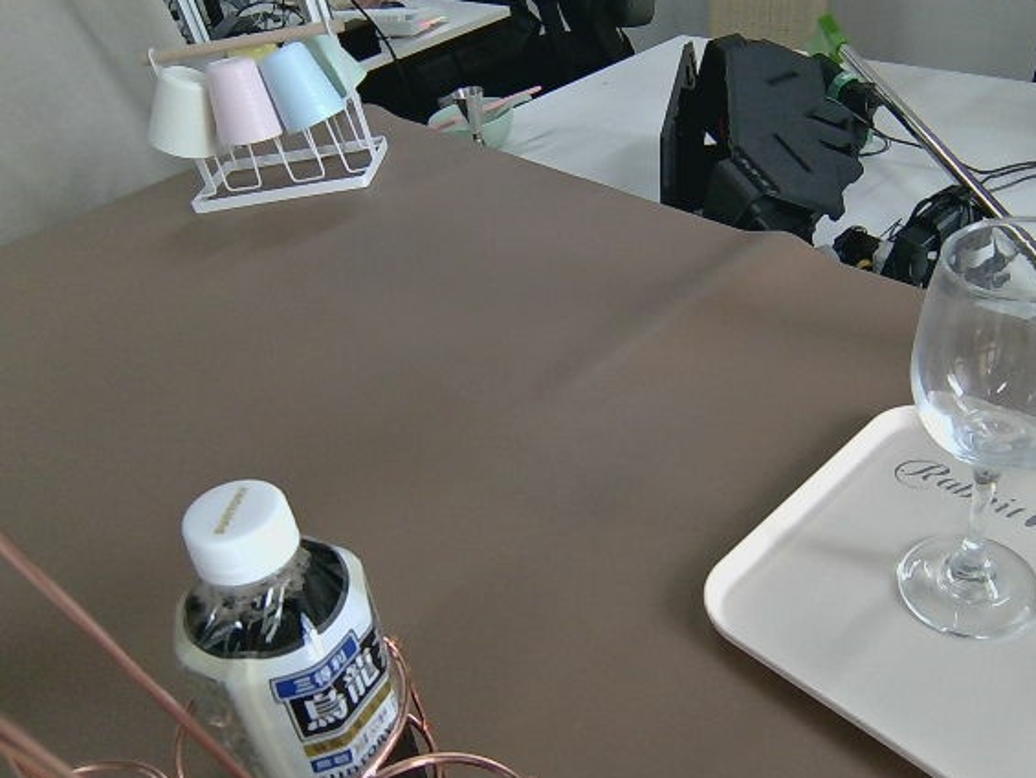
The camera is 14.9in above the work surface.
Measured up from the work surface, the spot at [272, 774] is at 5.3in.
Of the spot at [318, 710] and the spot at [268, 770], the spot at [268, 770] is lower.
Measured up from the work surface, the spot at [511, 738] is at 0.0in.
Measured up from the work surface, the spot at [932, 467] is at 0.0in.
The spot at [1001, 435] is 5.3in above the work surface.
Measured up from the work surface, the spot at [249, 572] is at 8.2in.
